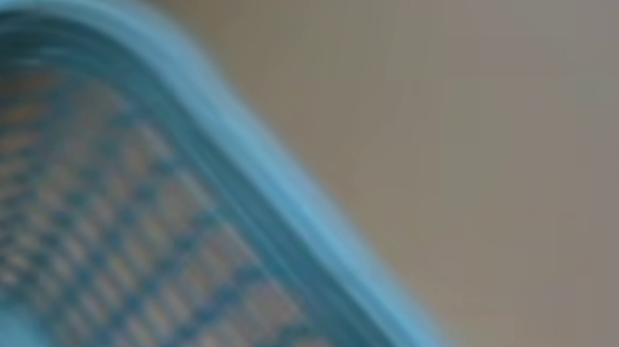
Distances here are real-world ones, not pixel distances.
est. distance the spot at (214, 310) to the spot at (354, 111): 321 mm.
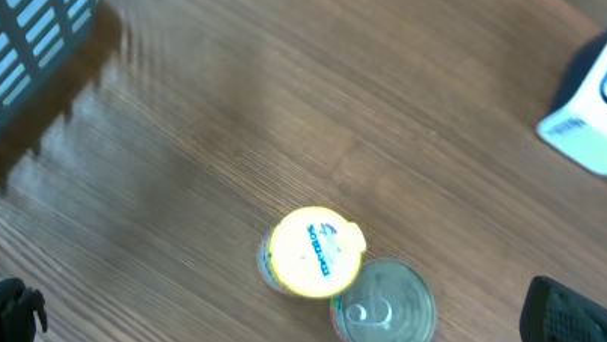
est. distance the spot at (136, 175) to the spot at (229, 291): 117 mm.
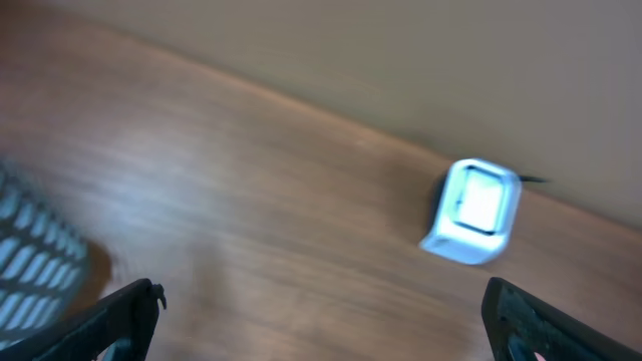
est. distance the spot at (326, 313) to the spot at (538, 257): 339 mm.
